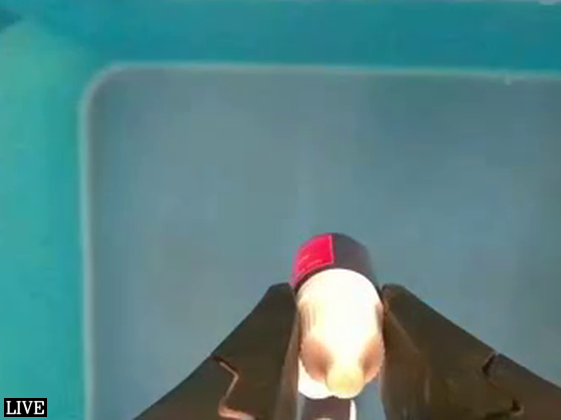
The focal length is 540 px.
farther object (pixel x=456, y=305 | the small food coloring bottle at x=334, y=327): Pixel x=456, y=305.
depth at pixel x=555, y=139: 0.17m.
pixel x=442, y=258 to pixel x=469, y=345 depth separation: 0.11m.
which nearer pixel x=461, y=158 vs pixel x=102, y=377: Pixel x=461, y=158.
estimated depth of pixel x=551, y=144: 0.18m.
